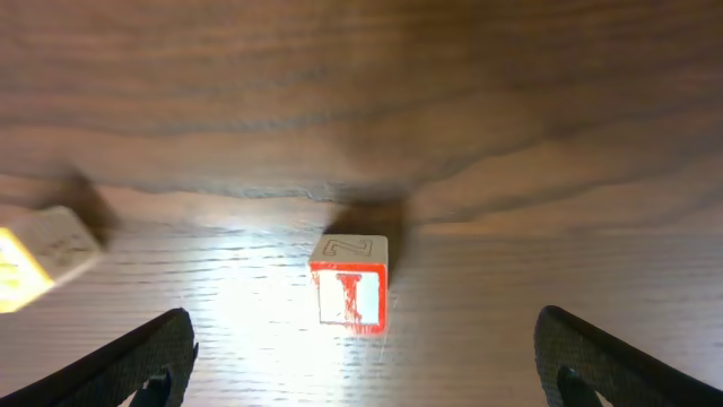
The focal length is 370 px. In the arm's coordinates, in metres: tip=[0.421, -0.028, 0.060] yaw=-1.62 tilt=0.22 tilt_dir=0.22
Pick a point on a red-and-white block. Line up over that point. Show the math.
Red-and-white block: pixel (350, 256)
Spot straight below the gripper: (364, 272)
Error right in the picture ≈ -0.005 m
Error up in the picture ≈ 0.004 m
Picture right, in the arm's axes = (cos(yaw), sin(yaw)) = (cos(-1.62), sin(-1.62)) = (-0.049, -0.999)
Picture up, in the arm's axes = (-sin(yaw), cos(yaw)) = (0.999, -0.049)
Move = error right × picture right + error up × picture up = -0.005 × (-0.049, -0.999) + 0.004 × (0.999, -0.049) = (0.004, 0.005) m
New position = tip + move = (0.421, -0.028) + (0.004, 0.005) = (0.425, -0.023) m
Length of the move = √(0.004² + 0.005²) = 0.006 m
Lined up already (within 0.02 m)? 0.006 < 0.02, so yes
